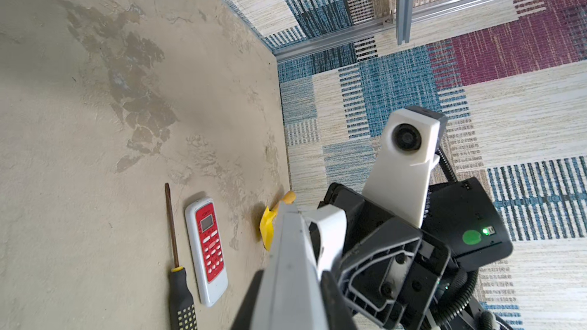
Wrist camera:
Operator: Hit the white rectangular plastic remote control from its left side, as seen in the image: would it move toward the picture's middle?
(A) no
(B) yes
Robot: (B)
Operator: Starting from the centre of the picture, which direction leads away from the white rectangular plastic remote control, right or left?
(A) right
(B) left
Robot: (A)
